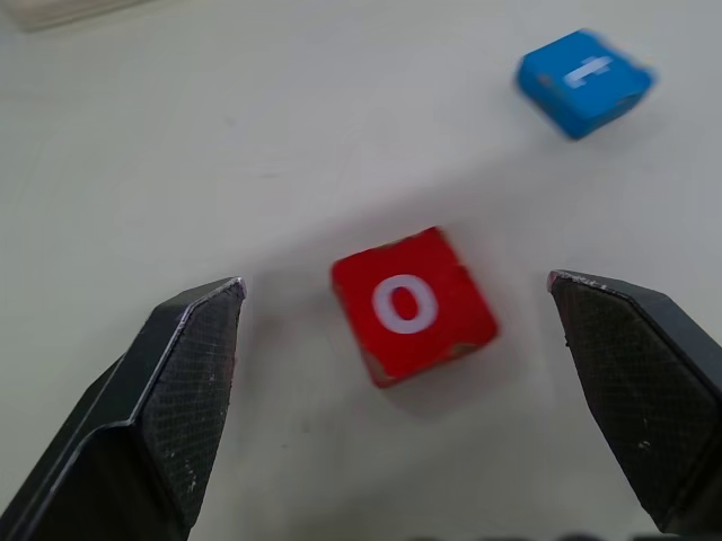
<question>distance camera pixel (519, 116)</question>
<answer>About 14.1 cm.</answer>
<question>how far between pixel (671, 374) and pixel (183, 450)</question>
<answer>I'd say 7.3 cm.</answer>
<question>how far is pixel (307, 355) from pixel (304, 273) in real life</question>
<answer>~2.2 cm</answer>
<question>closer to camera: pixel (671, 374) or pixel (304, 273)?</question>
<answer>That would be pixel (671, 374).</answer>
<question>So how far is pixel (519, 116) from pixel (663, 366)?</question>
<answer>About 9.9 cm apart.</answer>
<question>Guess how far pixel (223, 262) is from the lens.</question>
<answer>Maybe 11.6 cm.</answer>
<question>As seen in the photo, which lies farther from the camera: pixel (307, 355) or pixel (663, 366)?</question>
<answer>Pixel (307, 355).</answer>
